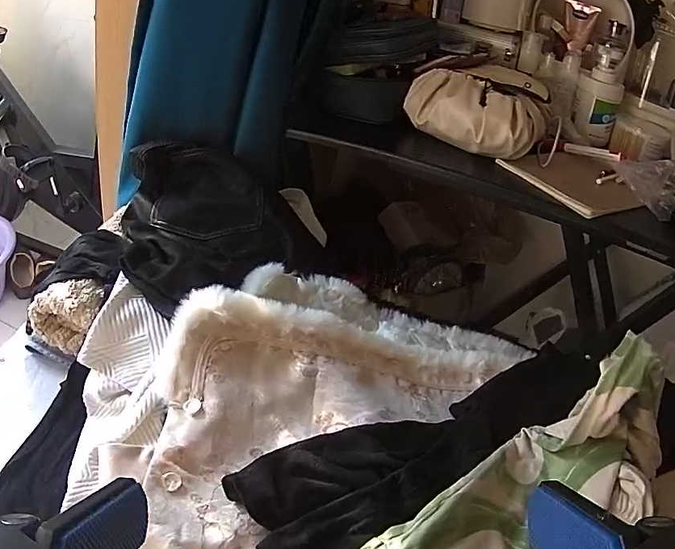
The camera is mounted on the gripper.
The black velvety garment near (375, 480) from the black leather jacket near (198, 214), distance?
Roughly 427 mm.
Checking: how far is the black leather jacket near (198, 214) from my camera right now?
Roughly 785 mm.
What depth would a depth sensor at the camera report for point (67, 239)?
The depth is 1592 mm.
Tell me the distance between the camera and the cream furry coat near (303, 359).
636 mm or so.
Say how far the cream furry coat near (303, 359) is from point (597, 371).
It's about 429 mm.
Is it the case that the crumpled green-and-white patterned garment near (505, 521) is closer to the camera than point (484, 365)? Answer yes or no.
yes
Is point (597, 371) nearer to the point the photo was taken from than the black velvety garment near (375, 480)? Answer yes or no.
no
